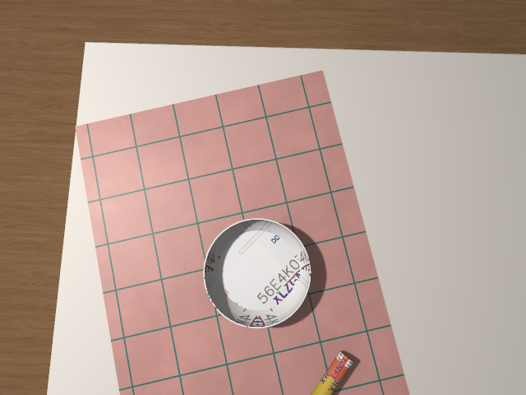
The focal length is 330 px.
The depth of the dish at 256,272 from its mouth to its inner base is 3 centimeters.
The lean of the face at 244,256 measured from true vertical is 90 deg.
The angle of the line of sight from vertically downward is 7 deg.
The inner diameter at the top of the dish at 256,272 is 12 centimeters.
